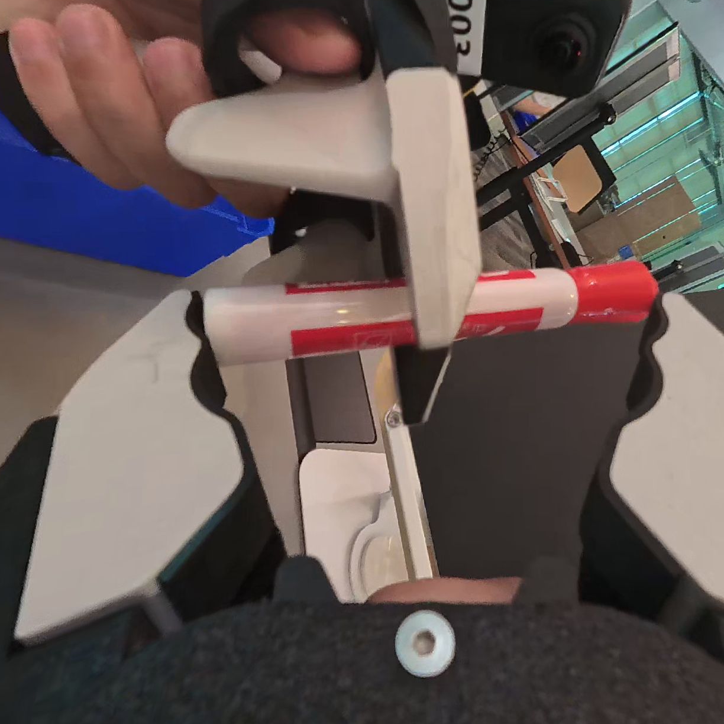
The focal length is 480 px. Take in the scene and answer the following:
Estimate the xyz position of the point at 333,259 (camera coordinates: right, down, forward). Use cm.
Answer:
(-0.8, -3.2, 14.3)

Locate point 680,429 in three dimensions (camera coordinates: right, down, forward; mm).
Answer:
(53, 11, 74)

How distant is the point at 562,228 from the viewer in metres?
2.489

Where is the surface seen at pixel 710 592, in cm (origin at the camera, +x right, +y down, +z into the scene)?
(4.2, 2.8, 5.5)

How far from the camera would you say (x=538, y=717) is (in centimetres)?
4.6

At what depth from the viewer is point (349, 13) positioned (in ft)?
0.341

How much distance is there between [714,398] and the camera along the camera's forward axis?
7.8cm

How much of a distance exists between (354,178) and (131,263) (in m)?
0.349

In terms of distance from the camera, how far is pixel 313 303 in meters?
0.111

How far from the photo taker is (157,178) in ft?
0.488

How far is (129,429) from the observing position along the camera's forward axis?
0.086 metres

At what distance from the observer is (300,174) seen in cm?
10.0

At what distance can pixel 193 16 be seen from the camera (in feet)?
0.478
